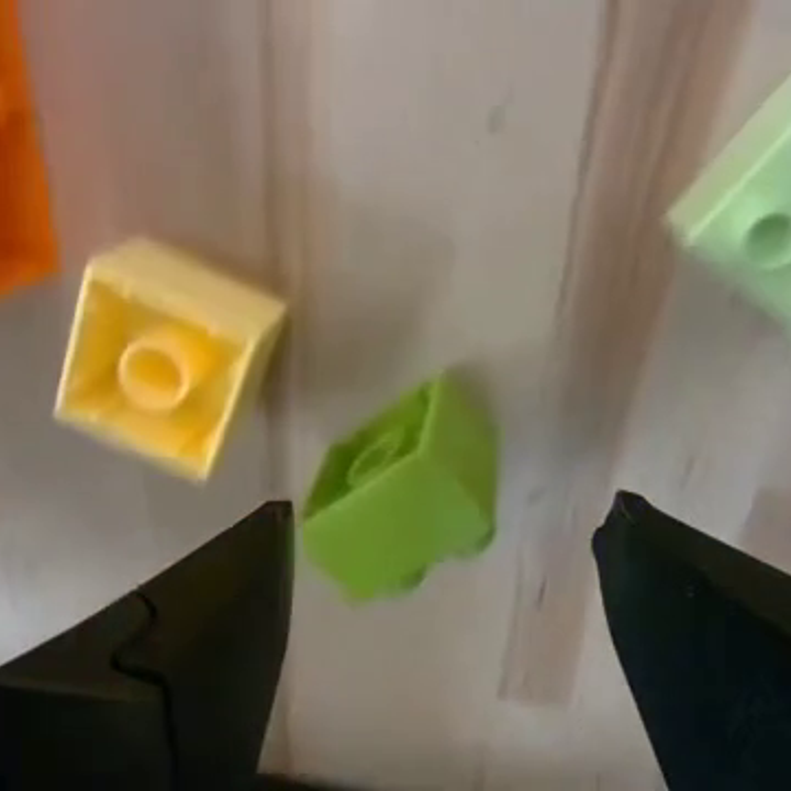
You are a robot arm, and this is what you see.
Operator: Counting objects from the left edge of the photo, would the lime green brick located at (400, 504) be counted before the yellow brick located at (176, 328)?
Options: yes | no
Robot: no
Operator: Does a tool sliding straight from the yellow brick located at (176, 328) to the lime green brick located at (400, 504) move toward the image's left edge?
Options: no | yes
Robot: no
